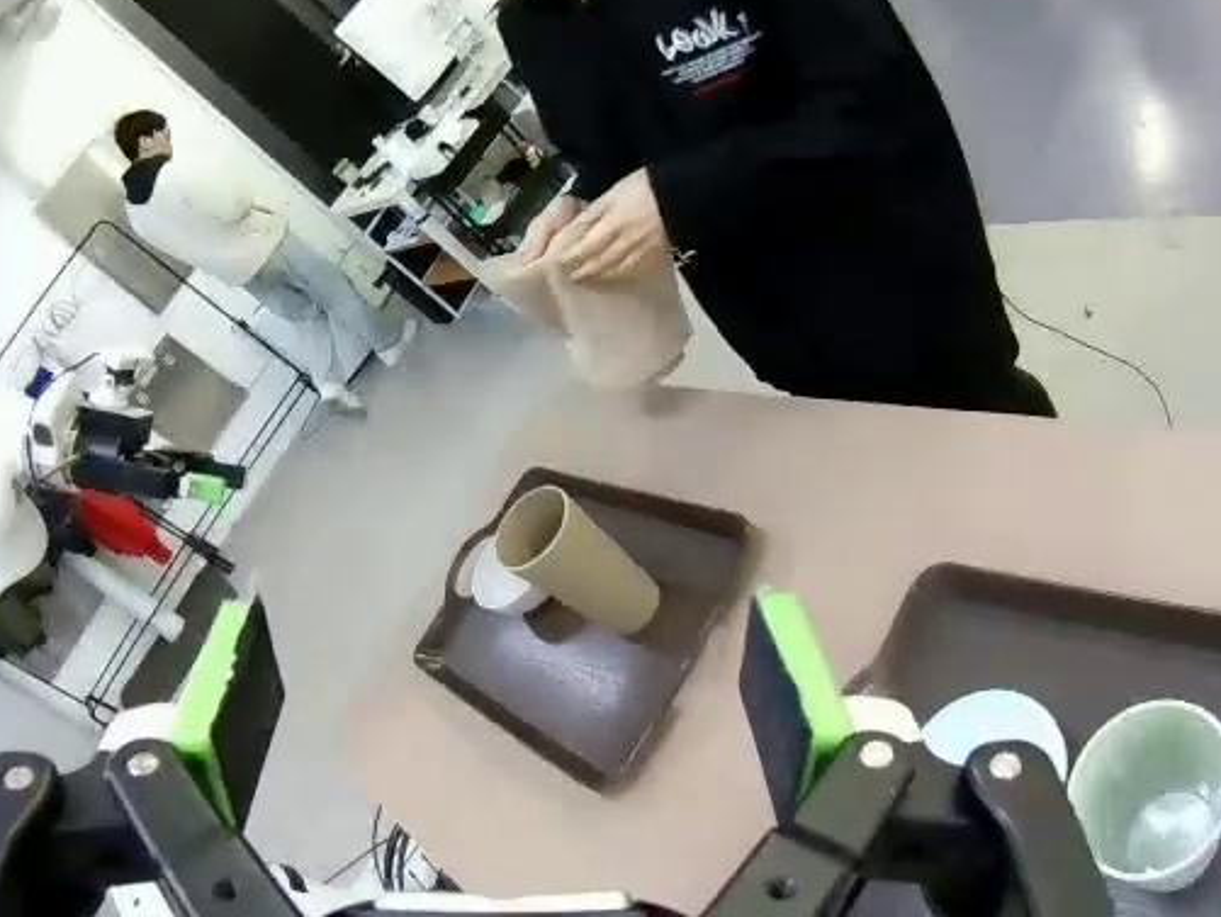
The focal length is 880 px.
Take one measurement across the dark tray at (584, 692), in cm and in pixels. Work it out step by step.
Real span ≈ 28.3 cm
Edge pixels: (505, 728), (645, 494)
Span in pixels = √((645 − 505)² + (728 − 494)²) = 273 px
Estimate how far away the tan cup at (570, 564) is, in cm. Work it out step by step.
Real span ≈ 16.9 cm
Edge pixels: (512, 506), (638, 632)
Span in pixels = √((638 − 512)² + (632 − 506)²) = 178 px
Distance from the camera = focal length × real span ÷ span in pixels = 880 × 16.9 ÷ 178 = 83.6 cm
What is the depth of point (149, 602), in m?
3.904
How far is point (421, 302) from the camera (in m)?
3.884
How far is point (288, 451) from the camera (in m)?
4.360
